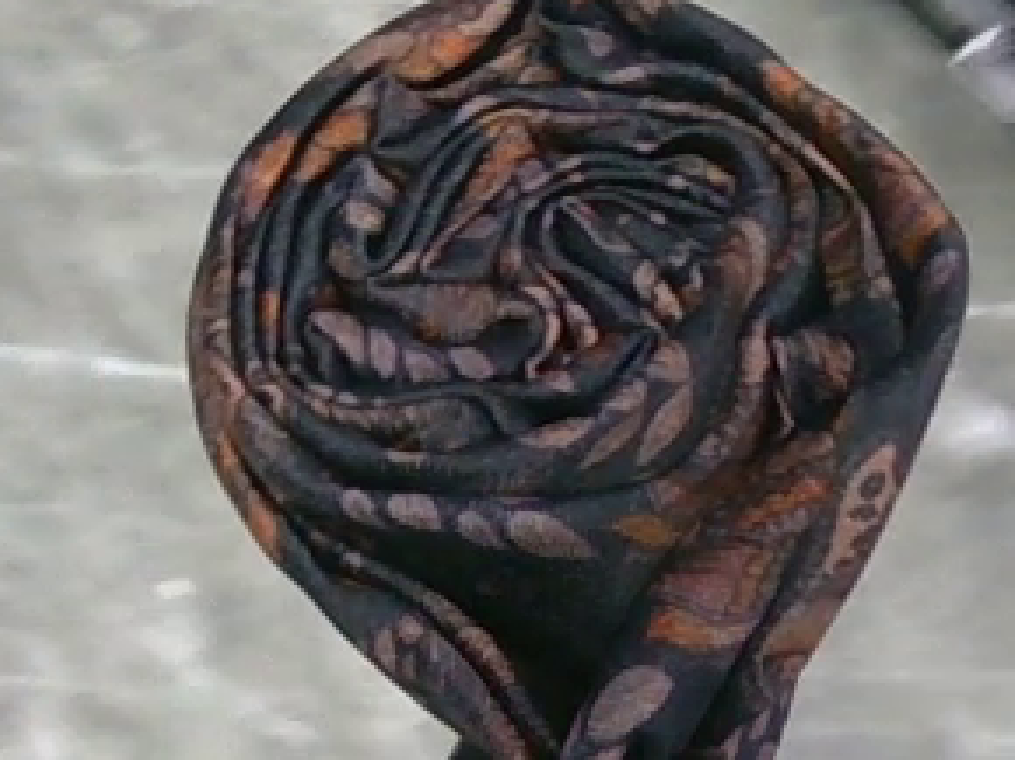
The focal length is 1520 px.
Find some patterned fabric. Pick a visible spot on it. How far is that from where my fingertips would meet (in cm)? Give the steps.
Where the fingertips would meet: at (605, 727), depth ≈ 14.9 cm
Patterned fabric: at (579, 281), depth ≈ 12.2 cm
Ahead = object depth − fingertip depth = 12.2 − 14.9 = -2.7 cm
Right of the fingertips ≈ -0.1 cm
Down from the fingertips ≈ -3.9 cm
Distance = √(ahead² + right² + down²) = √((-2.7)² + (-0.1)² + (-3.9)²) = 4.7 cm
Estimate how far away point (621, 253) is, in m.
0.122
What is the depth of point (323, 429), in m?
0.120
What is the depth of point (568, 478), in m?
0.118
